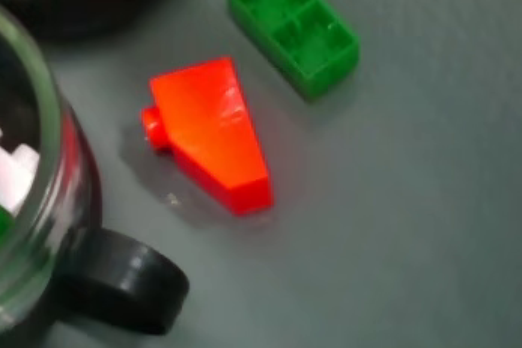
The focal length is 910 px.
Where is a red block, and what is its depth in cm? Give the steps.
Pixel: (199, 121)
Opposite edges: (180, 70), (225, 205)
Apparent size = √((225 - 180)² + (205 - 70)²) = 142 px
True size ≈ 3.2 cm
Distance = focal length · true size / apparent size = 910 · 3.2 / 142 = 20.5 cm
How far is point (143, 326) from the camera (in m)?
0.190
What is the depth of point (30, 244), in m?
0.166
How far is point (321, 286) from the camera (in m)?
0.207
